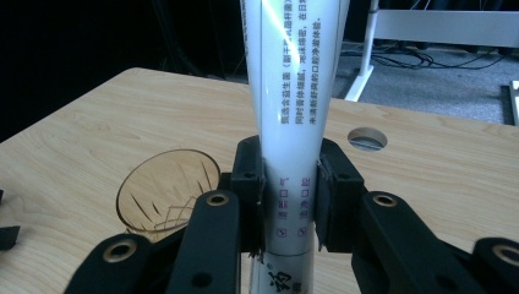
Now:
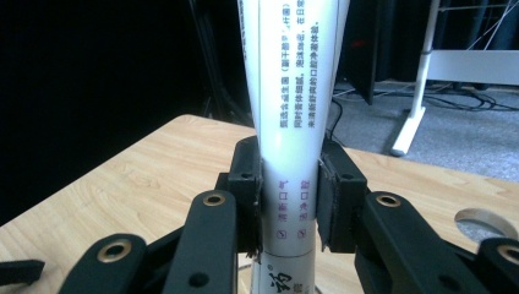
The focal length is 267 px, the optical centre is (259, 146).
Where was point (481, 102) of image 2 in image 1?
[421, 60]
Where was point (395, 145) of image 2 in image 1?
[345, 101]
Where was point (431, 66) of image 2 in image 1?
[378, 25]
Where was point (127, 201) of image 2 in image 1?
[79, 142]
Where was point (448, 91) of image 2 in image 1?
[395, 50]
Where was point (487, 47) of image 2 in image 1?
[427, 6]
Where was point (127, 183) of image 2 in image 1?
[78, 128]
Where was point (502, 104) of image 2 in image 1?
[438, 62]
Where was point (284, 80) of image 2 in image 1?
moved
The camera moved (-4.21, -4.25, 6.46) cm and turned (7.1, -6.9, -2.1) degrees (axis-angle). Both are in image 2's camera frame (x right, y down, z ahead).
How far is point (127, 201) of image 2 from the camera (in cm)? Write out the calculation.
Same point in image 1: (79, 142)
Lens distortion: small
Without the rotation = (79, 142) rotated by (-7.1, 6.9, 2.1) degrees = (121, 169)
Parallax in y = 169 - 201 = -32 px
Pixels from centre = 169 - 146 = 23 px
Depth = (focal length · move down - pixels from centre · move ahead) / parallax = (267 · (-4.25) - 23 · 6.46) / (-32) = (-1134.75 - 148.58) / (-32) = -1283.33 / (-32) = 40.1 cm
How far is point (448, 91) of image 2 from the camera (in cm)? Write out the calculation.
Same point in image 1: (395, 50)
Lens distortion: small
Without the rotation = (395, 50) rotated by (-7.1, 6.9, 2.1) degrees = (435, 86)
Parallax in x = 435 - 448 = -13 px
Pixels from centre = 435 - 259 = 176 px
Depth = (focal length · move right - pixels from centre · move ahead) / parallax = (267 · (-4.21) - 176 · 6.46) / (-13) = (-1124.07 - 1136.96) / (-13) = -2261.03 / (-13) = 173.9 cm
